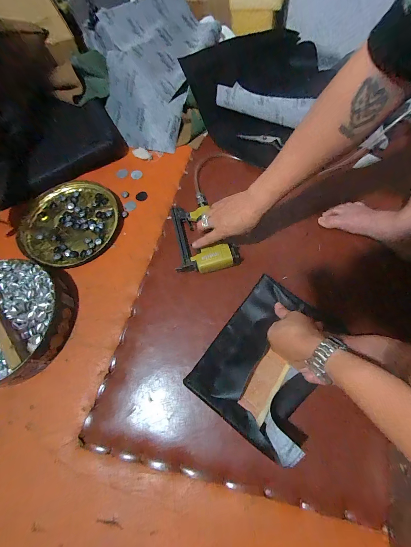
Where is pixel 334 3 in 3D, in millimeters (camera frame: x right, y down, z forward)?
(357, -749, 657)

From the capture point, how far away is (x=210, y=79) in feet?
2.308

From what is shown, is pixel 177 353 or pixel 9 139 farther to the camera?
pixel 9 139

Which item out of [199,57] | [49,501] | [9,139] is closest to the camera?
[49,501]

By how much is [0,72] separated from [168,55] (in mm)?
441

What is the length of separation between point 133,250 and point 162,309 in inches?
6.73

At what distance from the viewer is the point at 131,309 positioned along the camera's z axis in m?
0.535

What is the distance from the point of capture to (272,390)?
0.433 m

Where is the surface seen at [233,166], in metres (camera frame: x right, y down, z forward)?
(0.079, -0.303, 0.668)

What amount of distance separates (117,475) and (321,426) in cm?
37.7

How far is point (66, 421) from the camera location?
0.450 metres

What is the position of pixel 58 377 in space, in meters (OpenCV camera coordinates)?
(-0.299, 0.213, 0.482)

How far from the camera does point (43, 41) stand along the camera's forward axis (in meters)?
0.671

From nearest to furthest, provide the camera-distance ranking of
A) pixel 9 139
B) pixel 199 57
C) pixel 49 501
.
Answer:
pixel 49 501 → pixel 9 139 → pixel 199 57

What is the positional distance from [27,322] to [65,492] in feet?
1.030

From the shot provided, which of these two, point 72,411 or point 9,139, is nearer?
point 72,411

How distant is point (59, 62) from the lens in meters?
0.696

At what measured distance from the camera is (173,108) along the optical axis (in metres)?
0.702

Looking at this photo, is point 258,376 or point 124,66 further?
point 124,66

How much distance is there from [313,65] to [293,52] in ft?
0.246

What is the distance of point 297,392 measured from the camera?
439mm

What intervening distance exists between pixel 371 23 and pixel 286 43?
9.35 inches

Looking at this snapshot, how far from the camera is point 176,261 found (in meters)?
0.584
